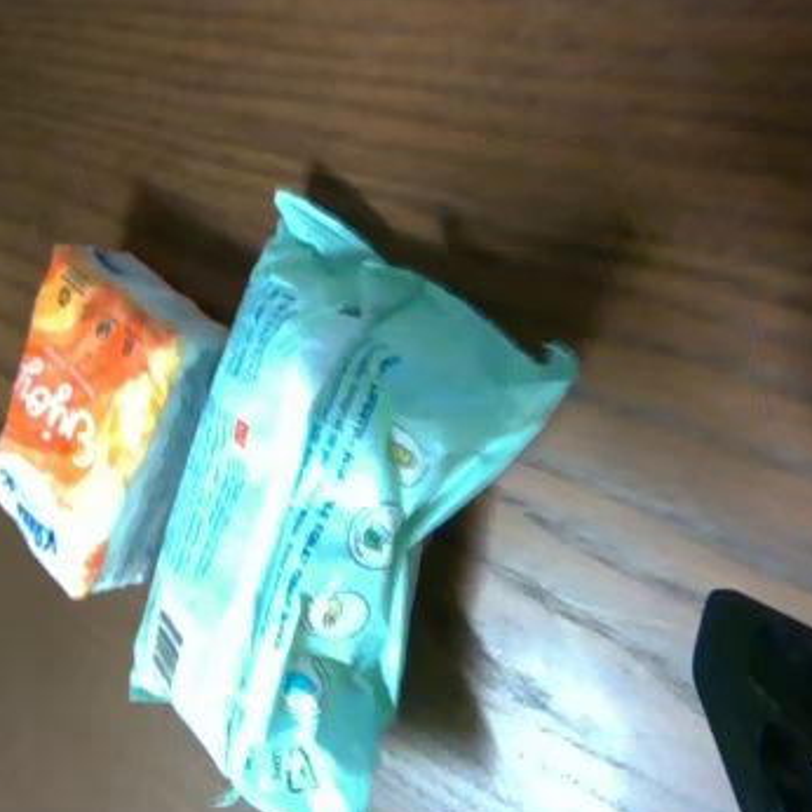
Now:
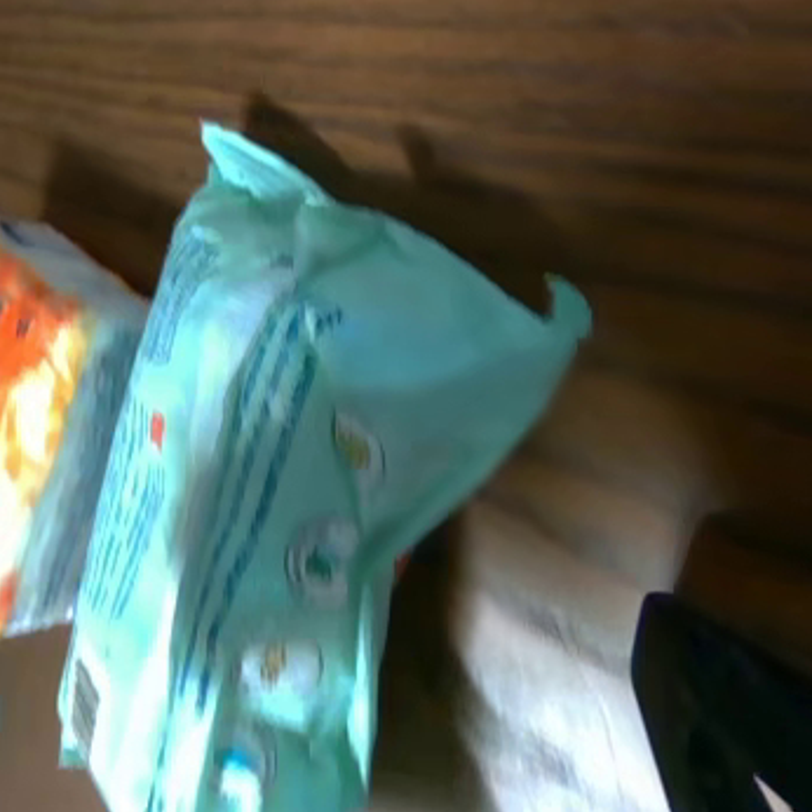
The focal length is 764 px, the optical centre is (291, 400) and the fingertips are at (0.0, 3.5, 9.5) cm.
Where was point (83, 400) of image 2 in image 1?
[171, 404]
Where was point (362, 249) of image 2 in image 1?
[407, 302]
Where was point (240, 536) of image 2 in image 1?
[314, 515]
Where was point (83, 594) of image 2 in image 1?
[164, 560]
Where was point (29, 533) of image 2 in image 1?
[121, 510]
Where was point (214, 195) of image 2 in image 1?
[284, 247]
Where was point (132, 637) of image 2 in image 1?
[215, 591]
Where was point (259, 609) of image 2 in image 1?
[328, 569]
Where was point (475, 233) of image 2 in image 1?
[492, 294]
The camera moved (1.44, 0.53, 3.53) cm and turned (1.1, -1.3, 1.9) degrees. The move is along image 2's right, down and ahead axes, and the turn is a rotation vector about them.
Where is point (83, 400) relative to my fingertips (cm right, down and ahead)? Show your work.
Same point in image 1: (171, 404)
Lens distortion: small
Corrected for the turn = (171, 404) rotated by (-1.1, 1.3, -1.9) degrees = (189, 422)
Parallax in x = 189 - 83 = 106 px
Pixels from centre = 189 - 291 = -102 px
Depth = (focal length * move right - pixels from centre * move ahead) / parallax = (764 * 1.44 - (-102) * 3.53) / 106 = (1100.16 - (-360.06)) / 106 = 1460.22 / 106 = 13.8 cm
Right of the camera = (x - centre x) * depth / focal length = (83 - 291) * 13.8 / 764 = -3.8 cm
Down from the camera = (y - centre y) * depth / focal length = (400 - 400) * 13.8 / 764 = 0.0 cm
Offset = (right, down, depth) - fingertips = (-3.8, 0.0, 13.8) - (0.0, 3.5, 9.5) = (-3.8, -3.5, 4.3) cm
Is that point where the fingertips would close? no
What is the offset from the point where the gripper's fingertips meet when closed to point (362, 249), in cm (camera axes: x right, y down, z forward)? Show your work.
Same point in image 1: (407, 302)
Lens distortion: small
Corrected for the turn = (407, 302) rotated by (-1.1, 1.3, -1.9) degrees = (421, 312)
Parallax in y = 312 - 249 = 63 px
Pixels from centre = 312 - 400 = -88 px
Depth = (focal length * move down - pixels from centre * move ahead) / parallax = (764 * 0.53 - (-88) * 3.53) / 63 = (404.92 - (-310.64)) / 63 = 715.56 / 63 = 11.4 cm
Right of the camera = (x - centre x) * depth / focal length = (362 - 291) * 11.4 / 764 = 1.1 cm
Down from the camera = (y - centre y) * depth / focal length = (249 - 400) * 11.4 / 764 = -2.3 cm
Offset = (right, down, depth) - fingertips = (1.1, -2.3, 11.4) - (0.0, 3.5, 9.5) = (1.1, -5.8, 1.9) cm
Is that point where the fingertips would close? no
